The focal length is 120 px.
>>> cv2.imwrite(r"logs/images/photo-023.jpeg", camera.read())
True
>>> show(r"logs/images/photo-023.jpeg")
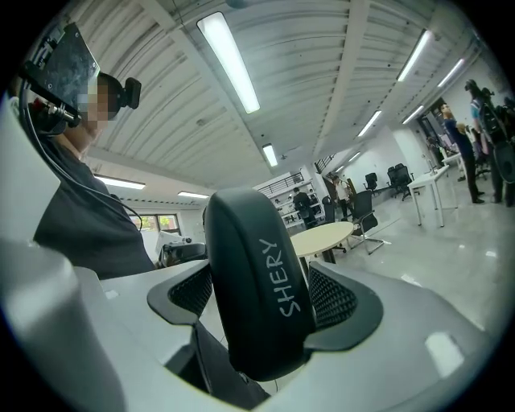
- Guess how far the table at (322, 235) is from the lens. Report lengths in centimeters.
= 131
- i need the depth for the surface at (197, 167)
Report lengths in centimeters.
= 271
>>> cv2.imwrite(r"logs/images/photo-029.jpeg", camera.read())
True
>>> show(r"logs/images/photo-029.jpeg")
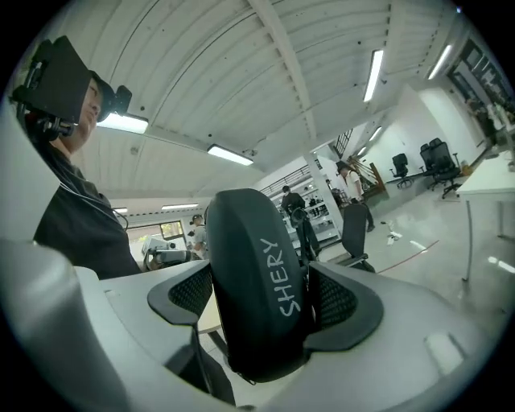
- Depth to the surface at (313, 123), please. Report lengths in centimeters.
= 230
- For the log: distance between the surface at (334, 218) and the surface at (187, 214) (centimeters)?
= 581
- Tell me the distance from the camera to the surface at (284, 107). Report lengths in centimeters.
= 185
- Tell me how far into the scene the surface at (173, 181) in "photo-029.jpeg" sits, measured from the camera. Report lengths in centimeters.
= 264
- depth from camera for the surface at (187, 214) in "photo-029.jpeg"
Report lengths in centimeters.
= 515
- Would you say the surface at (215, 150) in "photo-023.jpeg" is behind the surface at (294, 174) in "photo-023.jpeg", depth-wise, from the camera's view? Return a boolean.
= False
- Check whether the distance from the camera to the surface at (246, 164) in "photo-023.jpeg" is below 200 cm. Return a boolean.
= False
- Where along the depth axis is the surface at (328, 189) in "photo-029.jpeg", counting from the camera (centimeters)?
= 303
